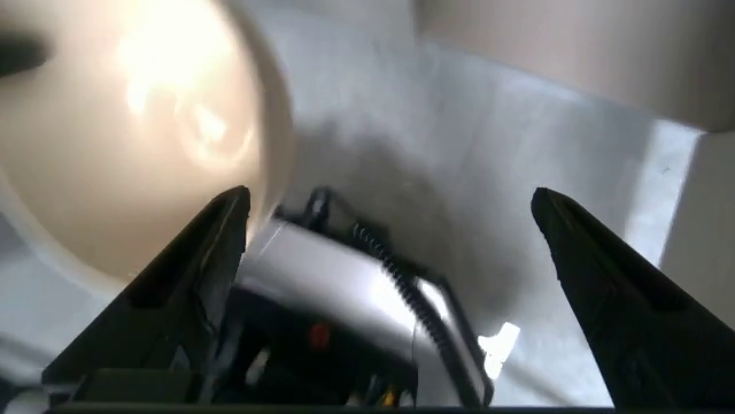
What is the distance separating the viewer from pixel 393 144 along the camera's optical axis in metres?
0.67

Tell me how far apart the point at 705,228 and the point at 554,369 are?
0.36m

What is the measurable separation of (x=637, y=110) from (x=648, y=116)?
2.7 cm

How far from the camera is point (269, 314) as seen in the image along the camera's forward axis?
49.4cm

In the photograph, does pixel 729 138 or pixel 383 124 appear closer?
pixel 729 138

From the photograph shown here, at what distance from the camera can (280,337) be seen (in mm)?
501

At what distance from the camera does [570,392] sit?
2.267ft

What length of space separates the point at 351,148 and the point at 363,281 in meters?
0.31

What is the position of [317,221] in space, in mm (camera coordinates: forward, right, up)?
(486, -63, -20)

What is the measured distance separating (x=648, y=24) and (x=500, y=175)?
284 millimetres

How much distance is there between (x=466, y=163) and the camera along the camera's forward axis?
0.66 m

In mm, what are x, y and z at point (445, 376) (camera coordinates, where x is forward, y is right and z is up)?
(452, 95, -206)

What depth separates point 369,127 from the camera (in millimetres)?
675

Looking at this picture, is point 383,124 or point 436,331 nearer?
point 436,331

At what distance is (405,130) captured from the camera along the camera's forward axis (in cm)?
66.4

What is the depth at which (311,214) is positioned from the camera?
488 millimetres
